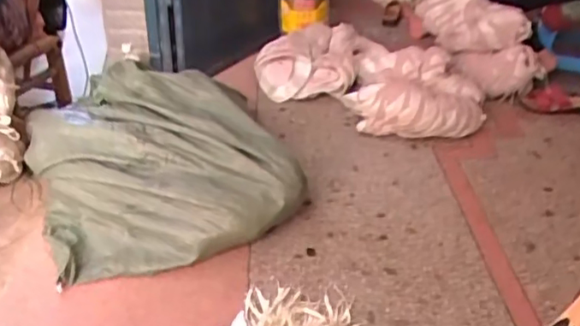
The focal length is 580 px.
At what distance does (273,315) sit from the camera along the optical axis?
115.9 cm

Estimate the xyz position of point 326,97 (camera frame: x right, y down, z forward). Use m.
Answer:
(0.127, -0.227, 2.022)

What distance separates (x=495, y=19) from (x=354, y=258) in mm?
1246

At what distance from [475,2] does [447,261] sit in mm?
1252

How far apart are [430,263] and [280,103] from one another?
0.904 m

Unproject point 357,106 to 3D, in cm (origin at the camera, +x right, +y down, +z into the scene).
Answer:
(22.4, -18.8, 193.1)

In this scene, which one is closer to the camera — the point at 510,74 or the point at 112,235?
the point at 112,235

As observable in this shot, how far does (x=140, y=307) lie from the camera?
1172 millimetres

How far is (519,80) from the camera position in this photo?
2.085 metres

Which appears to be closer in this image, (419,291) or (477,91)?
(419,291)

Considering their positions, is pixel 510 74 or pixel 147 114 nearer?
pixel 147 114

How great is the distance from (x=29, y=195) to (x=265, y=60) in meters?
1.021

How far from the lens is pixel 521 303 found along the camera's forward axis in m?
1.247

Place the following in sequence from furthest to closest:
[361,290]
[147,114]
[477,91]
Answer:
[477,91] → [147,114] → [361,290]

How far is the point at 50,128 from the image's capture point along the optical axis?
1.399m

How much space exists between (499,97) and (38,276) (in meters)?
1.620

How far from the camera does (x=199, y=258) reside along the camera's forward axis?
1265 millimetres

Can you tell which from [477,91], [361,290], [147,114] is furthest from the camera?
[477,91]

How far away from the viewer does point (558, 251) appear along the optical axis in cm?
141.0

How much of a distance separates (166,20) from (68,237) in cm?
79.5

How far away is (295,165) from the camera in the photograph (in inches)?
53.13

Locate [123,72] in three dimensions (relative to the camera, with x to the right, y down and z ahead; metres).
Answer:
(-0.428, -0.233, 1.493)

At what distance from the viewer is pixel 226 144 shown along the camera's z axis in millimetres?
1359
